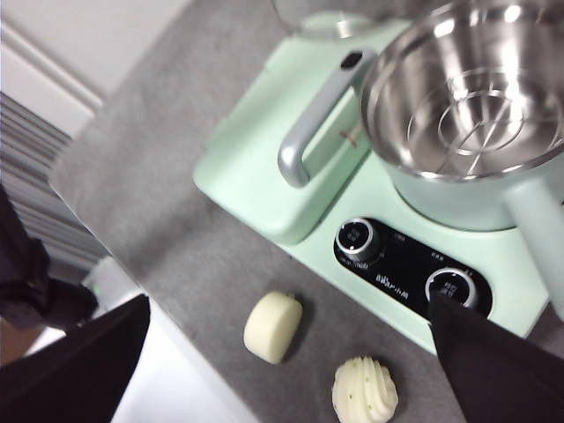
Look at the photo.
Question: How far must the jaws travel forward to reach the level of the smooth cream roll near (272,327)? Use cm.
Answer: Approx. 20.0 cm.

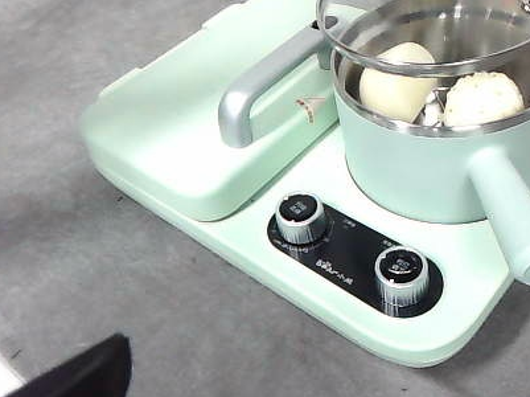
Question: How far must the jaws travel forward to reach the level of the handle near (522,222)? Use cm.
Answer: Approx. 18.8 cm.

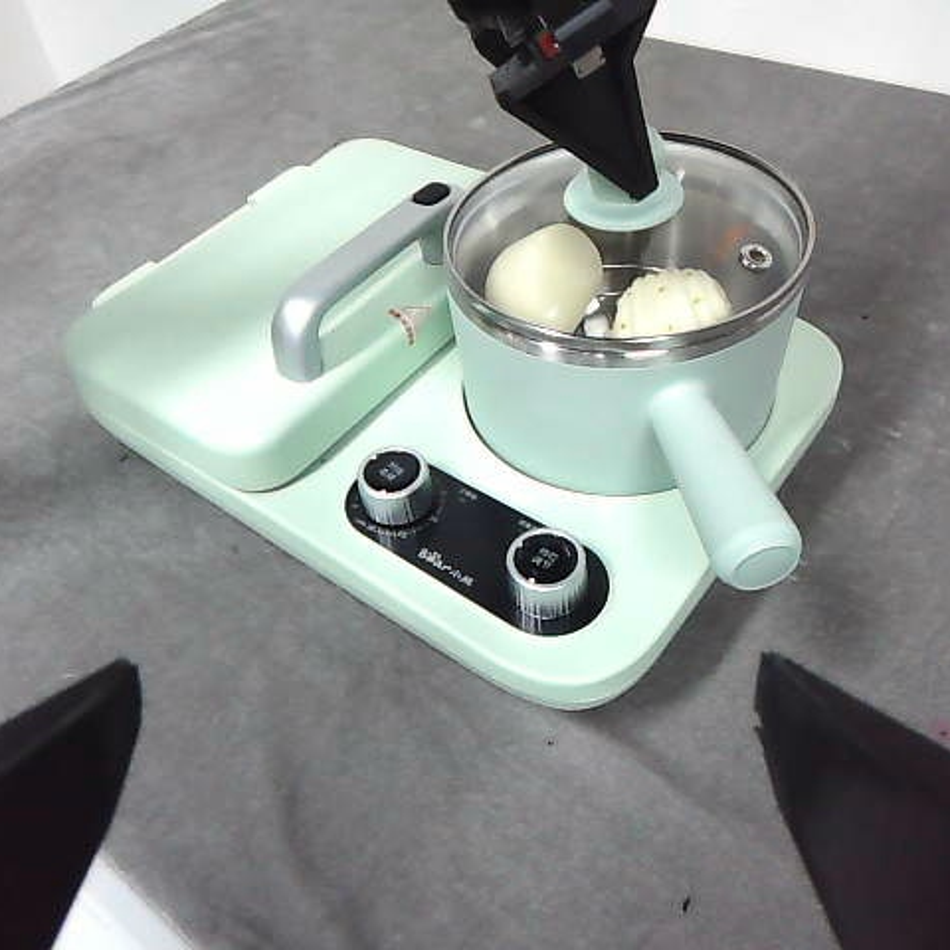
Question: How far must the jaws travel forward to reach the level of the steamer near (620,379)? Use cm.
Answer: Approx. 23.8 cm.

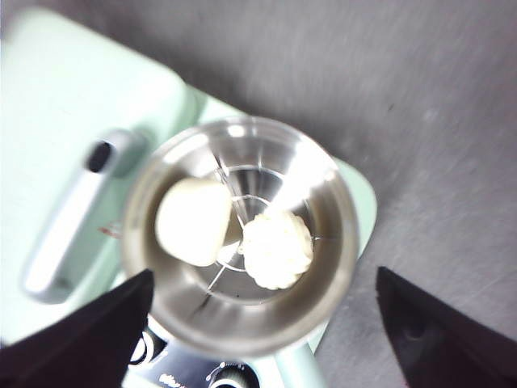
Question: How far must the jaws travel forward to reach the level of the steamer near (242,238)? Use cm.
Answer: Approx. 14.4 cm.

